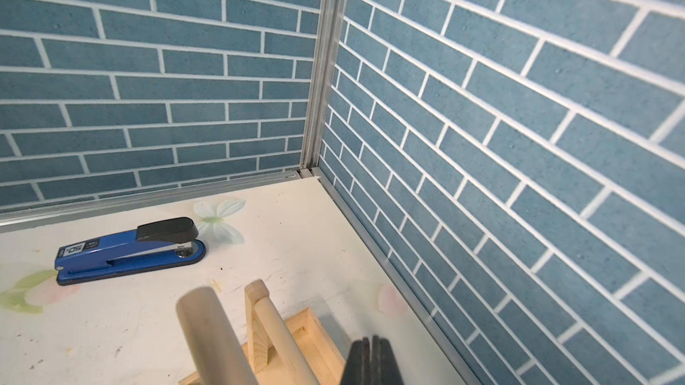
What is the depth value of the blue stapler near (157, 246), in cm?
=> Close to 38.2 centimeters.
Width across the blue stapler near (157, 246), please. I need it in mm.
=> Something like 56 millimeters.
